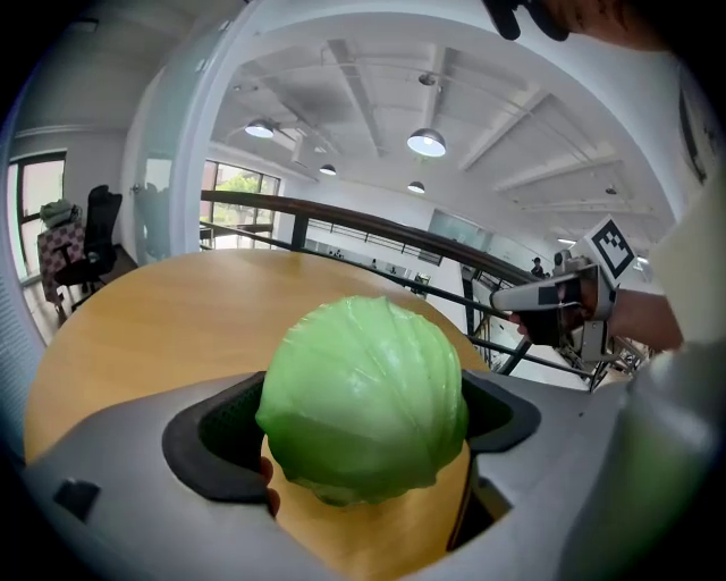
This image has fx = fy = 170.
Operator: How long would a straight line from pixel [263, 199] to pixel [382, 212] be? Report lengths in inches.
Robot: 231.2 inches.
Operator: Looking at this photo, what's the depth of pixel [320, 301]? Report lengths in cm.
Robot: 41.5 centimeters.
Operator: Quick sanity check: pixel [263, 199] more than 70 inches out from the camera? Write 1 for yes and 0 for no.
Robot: 0
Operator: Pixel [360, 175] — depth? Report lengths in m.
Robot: 5.590 meters.
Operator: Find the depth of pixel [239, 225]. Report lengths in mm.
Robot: 4501 millimeters.
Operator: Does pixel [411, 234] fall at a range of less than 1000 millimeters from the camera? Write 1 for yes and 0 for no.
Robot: 1
